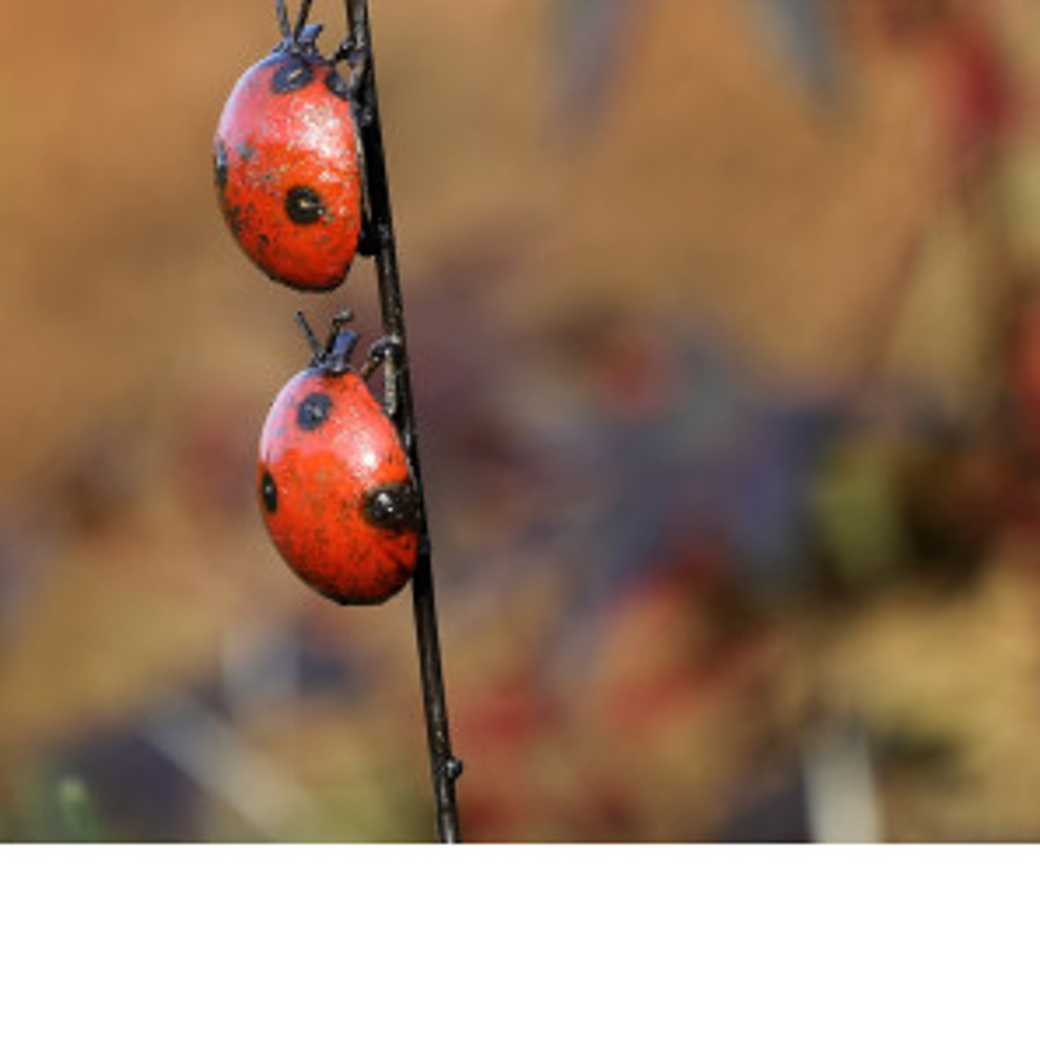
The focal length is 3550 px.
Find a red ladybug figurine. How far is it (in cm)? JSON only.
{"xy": [337, 477], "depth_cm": 78.8}
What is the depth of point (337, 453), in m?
0.790
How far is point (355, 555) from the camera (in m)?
0.790
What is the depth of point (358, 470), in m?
0.787
